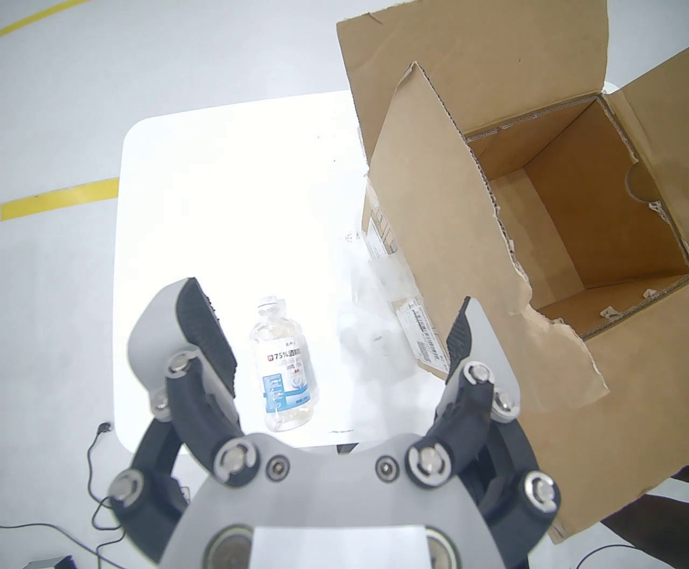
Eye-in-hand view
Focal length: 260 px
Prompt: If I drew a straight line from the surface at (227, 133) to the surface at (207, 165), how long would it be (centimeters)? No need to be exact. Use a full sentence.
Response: The surface at (227, 133) and the surface at (207, 165) sit about 7 cm from each other.

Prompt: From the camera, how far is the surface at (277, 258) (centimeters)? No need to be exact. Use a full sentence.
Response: As far as I can tell, the surface at (277, 258) is 42 cm from the camera.

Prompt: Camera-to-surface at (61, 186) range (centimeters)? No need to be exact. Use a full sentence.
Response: From where the picture was taken, the surface at (61, 186) is about 114 cm away.

